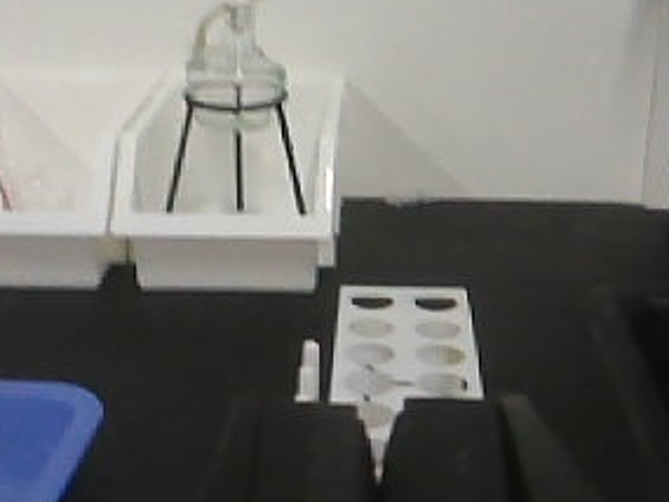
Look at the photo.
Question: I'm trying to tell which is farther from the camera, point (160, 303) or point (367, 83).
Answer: point (367, 83)

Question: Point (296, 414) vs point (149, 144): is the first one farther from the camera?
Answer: no

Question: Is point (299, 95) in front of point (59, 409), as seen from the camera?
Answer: no

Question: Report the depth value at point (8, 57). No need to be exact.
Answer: approx. 100 cm

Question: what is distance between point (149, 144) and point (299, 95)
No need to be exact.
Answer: approx. 18 cm

